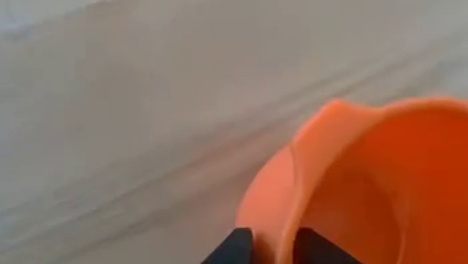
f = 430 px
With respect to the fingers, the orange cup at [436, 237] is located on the right.
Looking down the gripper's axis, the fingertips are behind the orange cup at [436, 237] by 1.2 inches.
